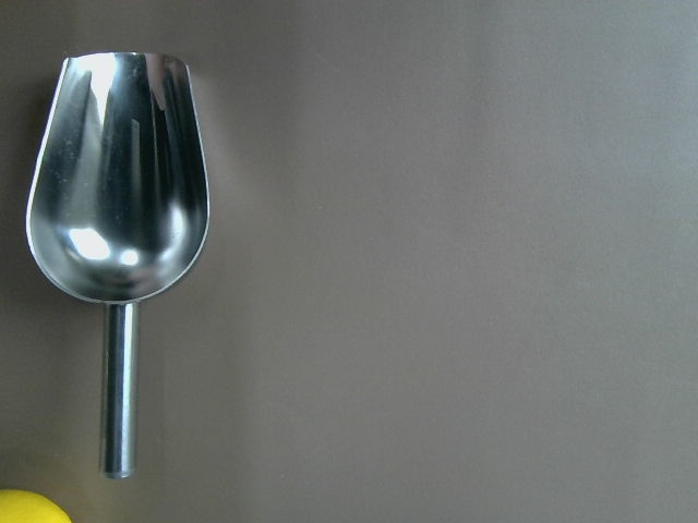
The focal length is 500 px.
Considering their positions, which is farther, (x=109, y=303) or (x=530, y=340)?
(x=530, y=340)

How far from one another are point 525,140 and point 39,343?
32.8 cm

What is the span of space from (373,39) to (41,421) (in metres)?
0.32

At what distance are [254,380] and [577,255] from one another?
0.22 m

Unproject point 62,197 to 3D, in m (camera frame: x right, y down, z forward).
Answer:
(-0.158, -0.034, 0.276)

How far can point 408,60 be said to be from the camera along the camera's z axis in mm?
305

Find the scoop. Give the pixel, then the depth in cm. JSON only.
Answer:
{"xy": [118, 175], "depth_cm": 28.6}

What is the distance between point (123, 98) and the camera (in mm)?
287

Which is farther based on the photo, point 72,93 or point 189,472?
point 189,472

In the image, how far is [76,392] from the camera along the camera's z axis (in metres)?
0.32

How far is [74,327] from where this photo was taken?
31.4 centimetres

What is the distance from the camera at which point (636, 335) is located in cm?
33.0

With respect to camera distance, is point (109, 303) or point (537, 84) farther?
point (537, 84)

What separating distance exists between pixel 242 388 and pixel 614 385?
0.24 meters

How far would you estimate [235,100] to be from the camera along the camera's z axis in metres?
0.30

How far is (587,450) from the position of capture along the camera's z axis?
338 mm

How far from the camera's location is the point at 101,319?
12.38 inches

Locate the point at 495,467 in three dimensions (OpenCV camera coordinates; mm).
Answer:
(97, 139, 337)
